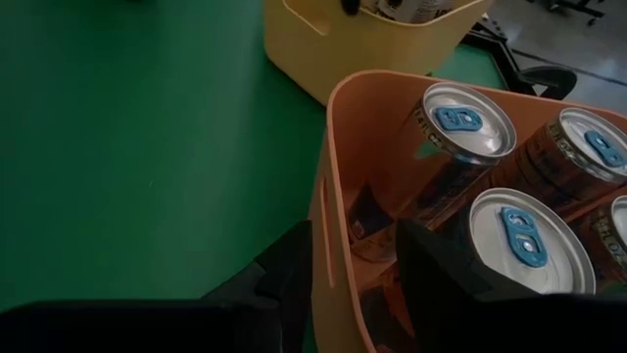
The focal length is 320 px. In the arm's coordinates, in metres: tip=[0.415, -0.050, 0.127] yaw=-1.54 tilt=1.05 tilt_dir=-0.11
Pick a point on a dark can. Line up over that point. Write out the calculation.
Dark can: pixel (600, 228)
Where the gripper would land: (338, 246)
Offset right in the picture ≈ 0.115 m
Offset up in the picture ≈ 0.015 m
Picture right, in the arm's axes = (cos(yaw), sin(yaw)) = (cos(-1.54), sin(-1.54)) = (0.031, -1.000)
Picture up, in the arm's axes = (-sin(yaw), cos(yaw)) = (1.000, 0.031)
Move = offset right · picture right + offset up · picture up = 0.115 · (0.031, -1.000) + 0.015 · (1.000, 0.031) = (0.019, -0.115) m
Target = tip + move = (0.415, -0.050) + (0.019, -0.115) = (0.434, -0.165) m
Distance to move = √(0.019² + (-0.115)²) = 0.117 m
Already lined up (within 0.02 m)? 0.117 ≥ 0.02, so no
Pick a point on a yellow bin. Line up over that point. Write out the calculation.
Yellow bin: pixel (325, 44)
Where the gripper would land: (338, 246)
Offset right in the picture ≈ 0.006 m, ignoring height (the point only appears left of the landing spot because of the viewpoint)
Offset up in the picture ≈ 0.211 m
Picture right, in the arm's axes = (cos(yaw), sin(yaw)) = (cos(-1.54), sin(-1.54)) = (0.031, -1.000)
Picture up, in the arm's axes = (-sin(yaw), cos(yaw)) = (1.000, 0.031)
Move = offset right · picture right + offset up · picture up = 0.006 · (0.031, -1.000) + 0.211 · (1.000, 0.031) = (0.211, 0.001) m
Target = tip + move = (0.415, -0.050) + (0.211, 0.001) = (0.626, -0.049) m
Distance to move = √(0.211² + 0.001²) = 0.211 m
Already lined up (within 0.02 m)? 0.211 ≥ 0.02, so no
